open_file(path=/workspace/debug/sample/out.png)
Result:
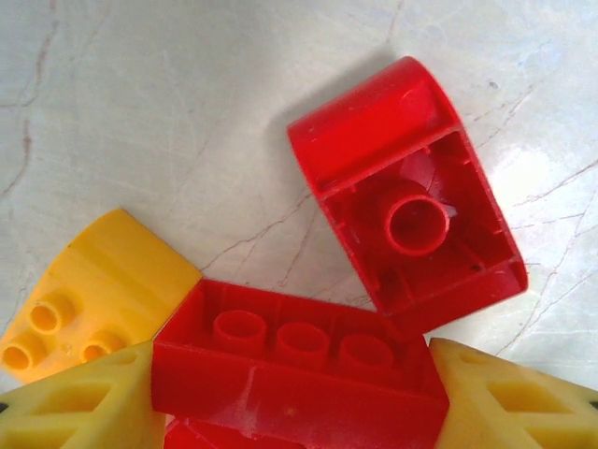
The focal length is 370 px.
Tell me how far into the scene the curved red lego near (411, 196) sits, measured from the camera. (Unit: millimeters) About 74 millimetres.
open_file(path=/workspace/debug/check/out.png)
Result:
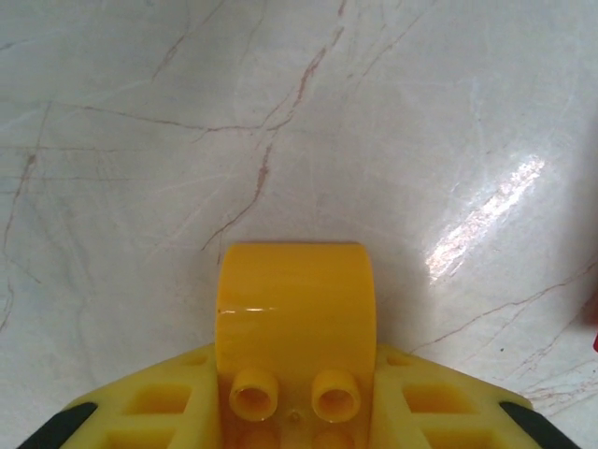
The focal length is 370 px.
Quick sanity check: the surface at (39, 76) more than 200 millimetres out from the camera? no
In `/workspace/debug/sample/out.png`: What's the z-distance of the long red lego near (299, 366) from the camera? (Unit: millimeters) Roughly 75 millimetres.
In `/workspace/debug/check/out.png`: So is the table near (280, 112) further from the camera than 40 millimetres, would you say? yes
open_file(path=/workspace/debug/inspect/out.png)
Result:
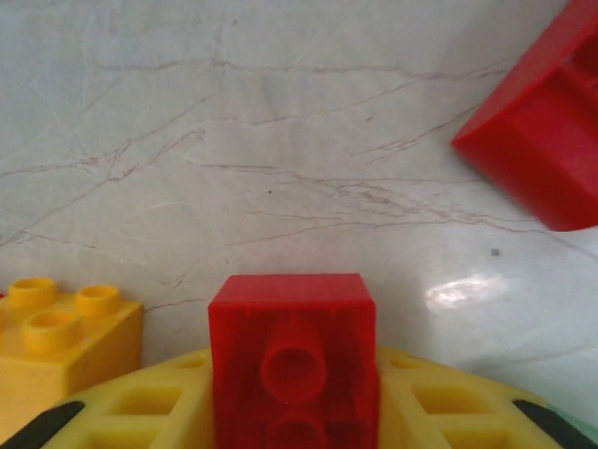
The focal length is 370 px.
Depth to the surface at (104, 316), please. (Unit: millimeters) About 86 millimetres from the camera.
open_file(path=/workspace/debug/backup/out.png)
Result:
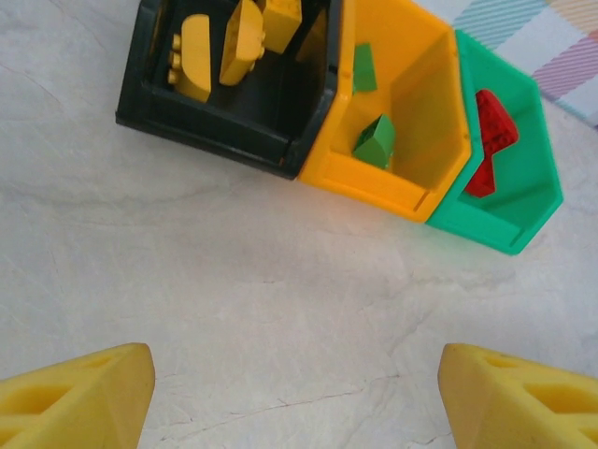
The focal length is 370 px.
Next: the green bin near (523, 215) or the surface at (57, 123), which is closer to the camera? The surface at (57, 123), by the look of it.
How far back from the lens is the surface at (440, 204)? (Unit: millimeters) About 298 millimetres.
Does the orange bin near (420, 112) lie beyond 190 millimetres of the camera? yes
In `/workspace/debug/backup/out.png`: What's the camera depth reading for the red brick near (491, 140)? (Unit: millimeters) Roughly 373 millimetres from the viewpoint.
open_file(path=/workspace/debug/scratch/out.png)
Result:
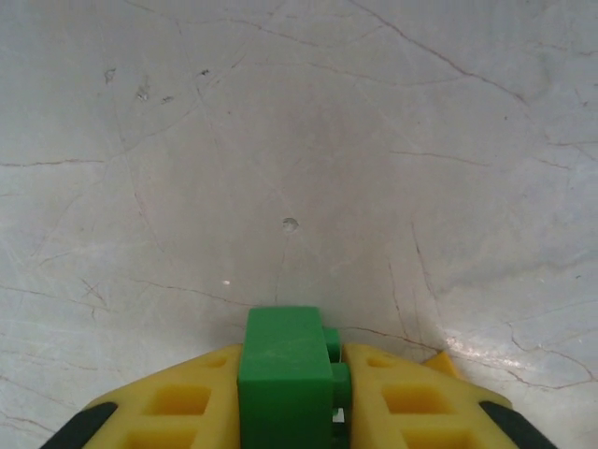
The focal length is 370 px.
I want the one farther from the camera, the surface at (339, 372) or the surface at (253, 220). The surface at (253, 220) is farther.
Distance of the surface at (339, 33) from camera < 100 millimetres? yes
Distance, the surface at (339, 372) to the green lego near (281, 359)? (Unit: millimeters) About 13 millimetres apart.
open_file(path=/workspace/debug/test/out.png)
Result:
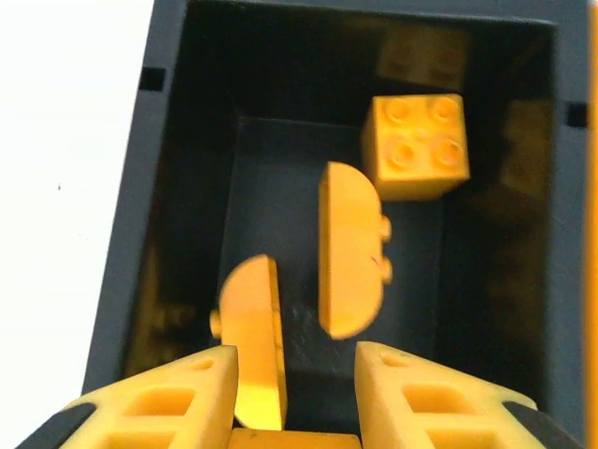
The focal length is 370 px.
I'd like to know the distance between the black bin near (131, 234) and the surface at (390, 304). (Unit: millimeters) Just about 112 millimetres.
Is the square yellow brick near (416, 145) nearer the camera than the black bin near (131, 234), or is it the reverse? I'd say the black bin.
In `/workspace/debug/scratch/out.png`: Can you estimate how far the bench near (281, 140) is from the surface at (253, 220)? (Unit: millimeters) Roughly 22 millimetres in a straight line.
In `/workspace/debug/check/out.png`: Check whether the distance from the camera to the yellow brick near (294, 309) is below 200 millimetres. yes
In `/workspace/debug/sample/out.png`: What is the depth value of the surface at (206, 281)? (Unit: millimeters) I'd estimate 105 millimetres.
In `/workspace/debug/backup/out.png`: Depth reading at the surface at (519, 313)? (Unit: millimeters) Maybe 372 millimetres.
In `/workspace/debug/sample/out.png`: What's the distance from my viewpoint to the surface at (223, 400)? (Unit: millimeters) About 73 millimetres from the camera.
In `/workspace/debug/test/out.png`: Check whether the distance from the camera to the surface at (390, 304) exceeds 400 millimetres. no
